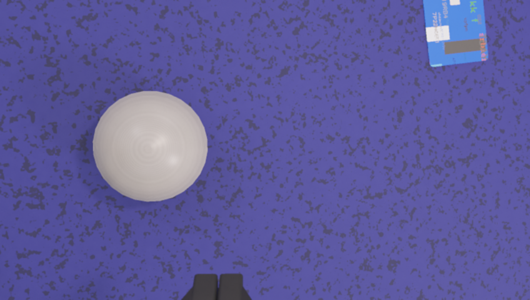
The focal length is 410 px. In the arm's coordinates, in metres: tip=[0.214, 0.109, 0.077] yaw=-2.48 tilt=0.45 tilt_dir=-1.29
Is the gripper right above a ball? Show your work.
Ball: pixel (150, 145)
Spot straight below the gripper: (197, 204)
Gap right in the picture: about -0.028 m
Gap up in the picture: about 0.044 m
Picture right, in the arm's axes = (cos(yaw), sin(yaw)) = (cos(-2.48), sin(-2.48)) = (-0.789, -0.614)
Picture up, in the arm's axes = (-sin(yaw), cos(yaw)) = (0.614, -0.789)
Move = gap right * picture right + gap up * picture up = -0.028 * (-0.789, -0.614) + 0.044 * (0.614, -0.789) = (0.049, -0.018) m
New position = tip + move = (0.214, 0.109) + (0.049, -0.018) = (0.263, 0.091) m
Distance to move = sqrt(0.049^2 + (-0.018)^2) = 0.052 m
Lined up (within 0.02 m)? 0.052 >= 0.02, so no
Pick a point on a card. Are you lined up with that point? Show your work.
Card: pixel (455, 31)
Spot straight below the gripper: (197, 204)
Gap right in the picture: about 0.204 m
Gap up in the picture: about 0.132 m
Picture right, in the arm's axes = (cos(yaw), sin(yaw)) = (cos(-2.48), sin(-2.48)) = (-0.789, -0.614)
Picture up, in the arm's axes = (-sin(yaw), cos(yaw)) = (0.614, -0.789)
Move = gap right * picture right + gap up * picture up = 0.204 * (-0.789, -0.614) + 0.132 * (0.614, -0.789) = (-0.080, -0.229) m
New position = tip + move = (0.214, 0.109) + (-0.080, -0.229) = (0.134, -0.120) m
Distance to move = sqrt((-0.080)^2 + (-0.229)^2) = 0.243 m
Lined up (within 0.02 m)? 0.243 >= 0.02, so no
